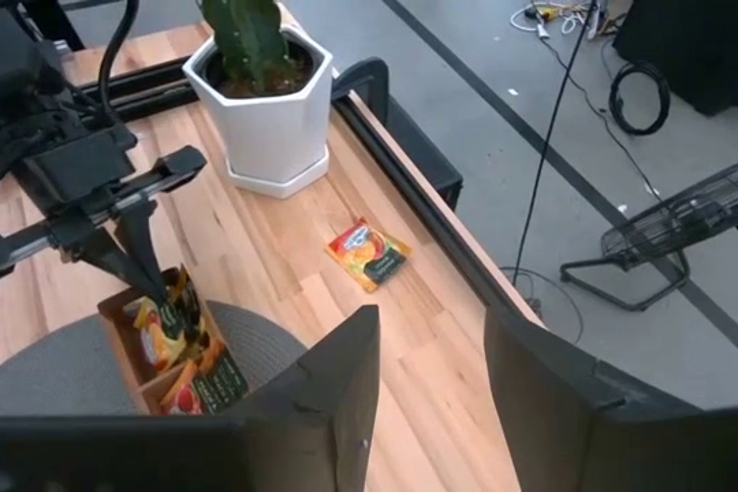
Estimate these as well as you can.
To drag the tall green cactus across to the orange-yellow packet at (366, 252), does it go up or down in the image?
Down.
Which direction, right or left, gets the tall green cactus over to the orange-yellow packet?
Right.
Which side of the white pot at (272, 129) are the gripper jaws on in the image, right or left?
Right.
Is the white pot at (272, 129) down or up from the tall green cactus as it appears in the image?
Down.
